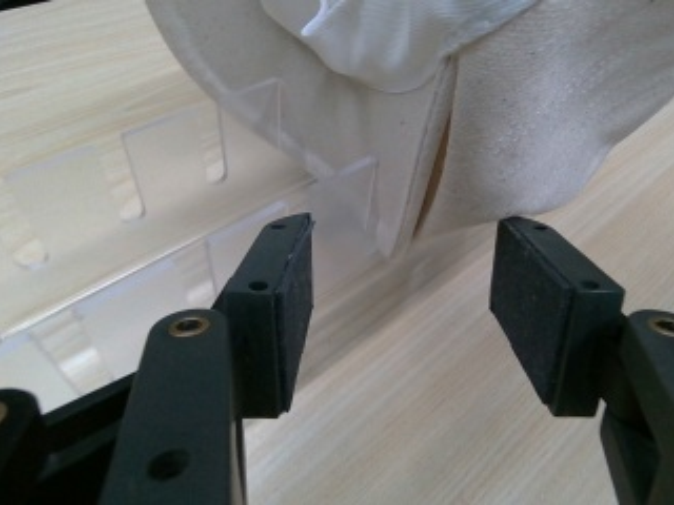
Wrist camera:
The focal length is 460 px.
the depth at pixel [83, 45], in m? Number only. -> 0.334
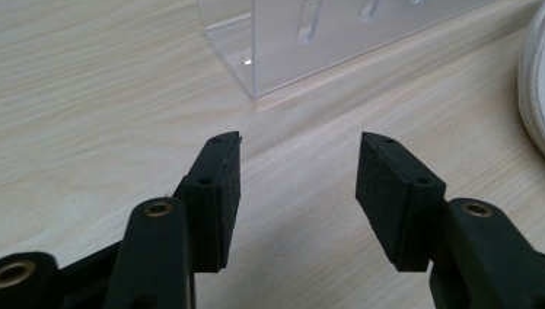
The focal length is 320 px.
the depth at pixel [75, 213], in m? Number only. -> 0.132
